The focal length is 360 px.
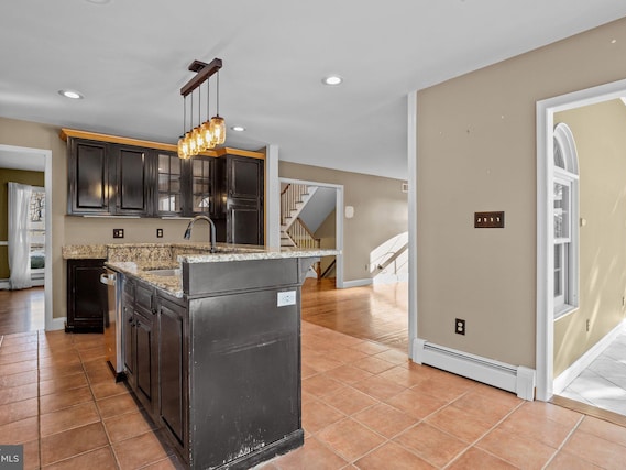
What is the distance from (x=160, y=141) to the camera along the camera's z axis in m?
5.06

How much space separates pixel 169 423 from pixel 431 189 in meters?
2.64

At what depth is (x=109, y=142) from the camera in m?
4.39

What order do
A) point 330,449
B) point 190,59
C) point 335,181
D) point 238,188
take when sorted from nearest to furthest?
1. point 330,449
2. point 190,59
3. point 238,188
4. point 335,181

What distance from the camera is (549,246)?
259cm

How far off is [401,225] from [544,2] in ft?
22.6

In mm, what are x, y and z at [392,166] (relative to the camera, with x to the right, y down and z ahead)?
(1528, -1325, 7135)

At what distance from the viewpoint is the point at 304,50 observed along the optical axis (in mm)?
2605

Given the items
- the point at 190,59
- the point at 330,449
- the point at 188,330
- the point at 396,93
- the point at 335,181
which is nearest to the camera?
the point at 188,330

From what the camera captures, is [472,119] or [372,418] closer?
[372,418]

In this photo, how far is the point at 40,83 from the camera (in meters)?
3.06

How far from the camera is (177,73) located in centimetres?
293

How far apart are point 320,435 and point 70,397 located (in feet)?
5.93

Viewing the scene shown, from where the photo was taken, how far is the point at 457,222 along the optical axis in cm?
307

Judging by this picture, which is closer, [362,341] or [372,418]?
[372,418]

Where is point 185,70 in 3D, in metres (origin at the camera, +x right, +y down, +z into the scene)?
(-1.03, -1.31, 2.88)

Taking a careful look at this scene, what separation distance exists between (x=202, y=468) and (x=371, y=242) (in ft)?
21.9

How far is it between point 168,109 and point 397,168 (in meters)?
4.84

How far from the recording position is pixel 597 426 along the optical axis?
2264 mm

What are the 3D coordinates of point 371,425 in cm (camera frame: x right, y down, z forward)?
(35, 117, 225)

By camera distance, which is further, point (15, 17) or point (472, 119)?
point (472, 119)

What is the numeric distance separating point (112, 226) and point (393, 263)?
604 centimetres

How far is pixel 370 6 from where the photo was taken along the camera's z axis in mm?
2114
